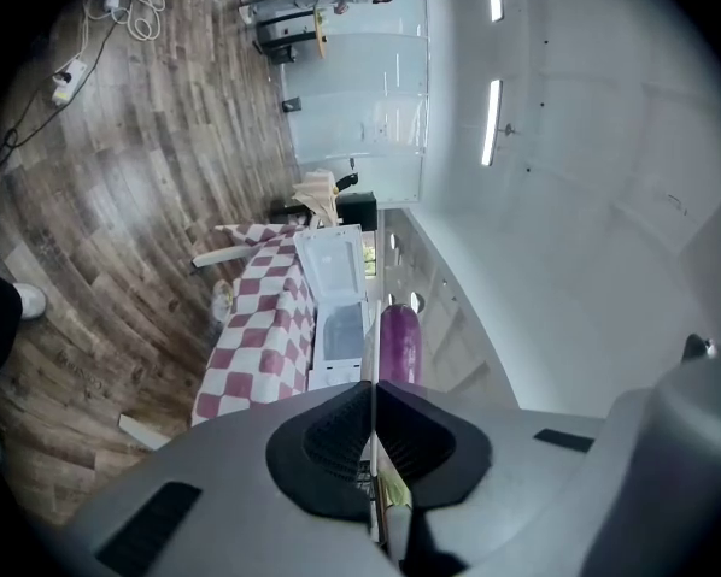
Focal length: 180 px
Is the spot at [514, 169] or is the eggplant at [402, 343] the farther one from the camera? The spot at [514, 169].
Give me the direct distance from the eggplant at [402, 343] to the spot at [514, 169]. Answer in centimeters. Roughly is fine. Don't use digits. Three hundred eighty-one centimetres.
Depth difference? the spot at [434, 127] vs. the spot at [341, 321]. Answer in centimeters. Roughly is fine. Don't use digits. One hundred seventy-five centimetres.
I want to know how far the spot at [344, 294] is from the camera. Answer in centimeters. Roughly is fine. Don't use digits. Eighty-five centimetres.
